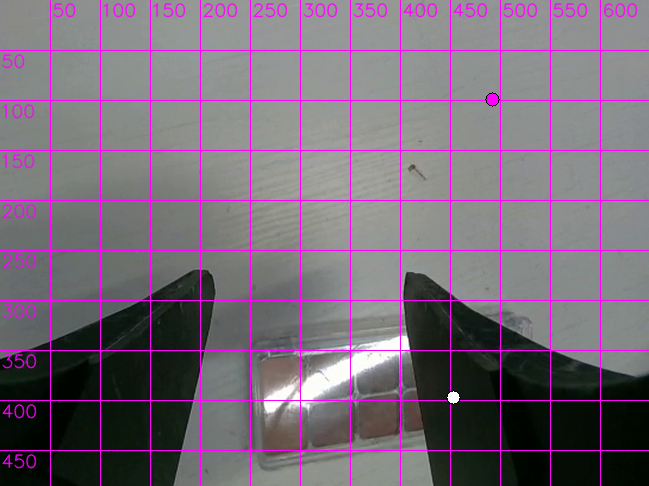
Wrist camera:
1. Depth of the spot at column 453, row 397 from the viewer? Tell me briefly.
Approximately 92 millimeters.
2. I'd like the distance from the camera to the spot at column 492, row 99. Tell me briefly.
Around 221 millimeters.
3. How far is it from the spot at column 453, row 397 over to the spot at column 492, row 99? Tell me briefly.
That's roughly 172 millimeters.
